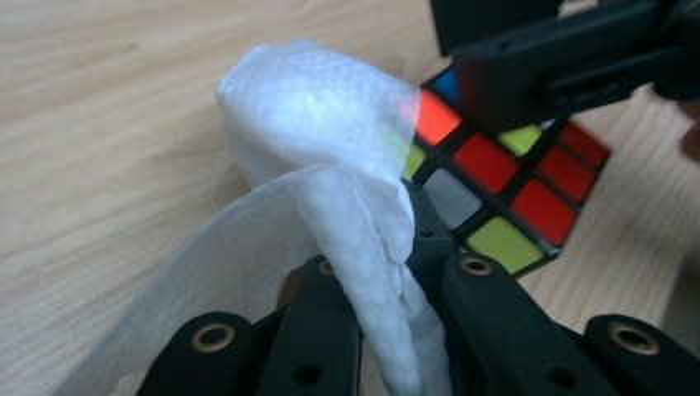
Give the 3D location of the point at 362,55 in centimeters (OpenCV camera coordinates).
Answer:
(0.7, -7.8, 19.5)

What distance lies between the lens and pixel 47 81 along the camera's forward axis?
0.438 ft

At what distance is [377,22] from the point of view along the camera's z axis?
8.46 inches

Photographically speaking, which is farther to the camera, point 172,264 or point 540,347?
point 172,264

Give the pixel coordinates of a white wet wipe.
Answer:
(314, 157)

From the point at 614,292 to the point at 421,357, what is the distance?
0.137m

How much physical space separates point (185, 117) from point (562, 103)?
0.425ft

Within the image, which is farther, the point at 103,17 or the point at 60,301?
the point at 103,17

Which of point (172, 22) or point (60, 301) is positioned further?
point (172, 22)

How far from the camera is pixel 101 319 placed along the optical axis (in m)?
0.097

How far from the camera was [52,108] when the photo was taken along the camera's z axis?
12.9cm

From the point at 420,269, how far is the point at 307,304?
2.8cm

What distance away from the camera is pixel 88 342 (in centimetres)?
9.3

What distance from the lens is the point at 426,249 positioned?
0.258 ft

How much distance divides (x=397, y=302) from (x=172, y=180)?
9.5cm

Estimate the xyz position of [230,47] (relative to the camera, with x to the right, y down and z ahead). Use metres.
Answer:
(-0.057, -0.072, 0.170)

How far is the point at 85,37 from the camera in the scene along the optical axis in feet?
0.489

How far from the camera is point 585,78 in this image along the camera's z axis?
7.8cm
